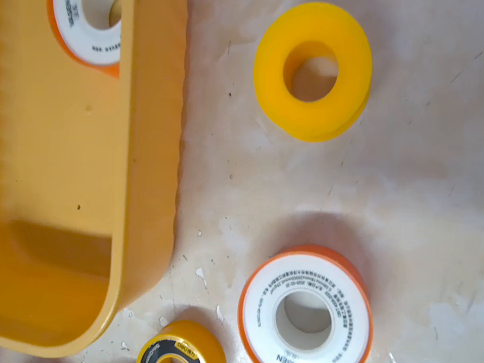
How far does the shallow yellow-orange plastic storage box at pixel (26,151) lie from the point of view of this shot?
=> 23.1cm
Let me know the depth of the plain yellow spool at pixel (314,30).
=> 15.6cm
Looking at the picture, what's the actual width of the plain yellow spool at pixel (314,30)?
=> 5.8cm
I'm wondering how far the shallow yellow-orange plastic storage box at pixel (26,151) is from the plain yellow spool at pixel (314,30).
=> 21.6cm
